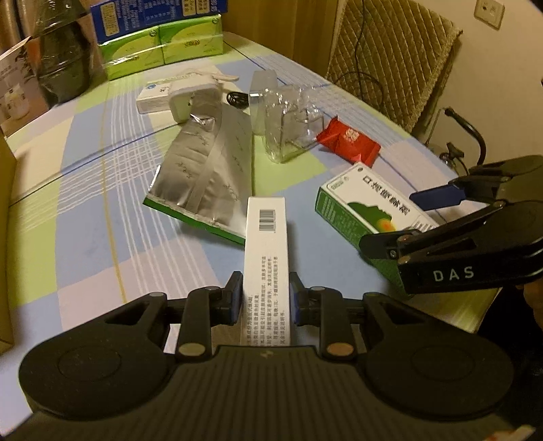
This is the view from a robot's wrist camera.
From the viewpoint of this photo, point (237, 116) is 252 mm away.
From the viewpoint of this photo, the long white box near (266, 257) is 144 mm away.
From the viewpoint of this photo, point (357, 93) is 771 mm away.
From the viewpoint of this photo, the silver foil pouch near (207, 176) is 187 mm away.
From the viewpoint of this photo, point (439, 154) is 523 mm away.
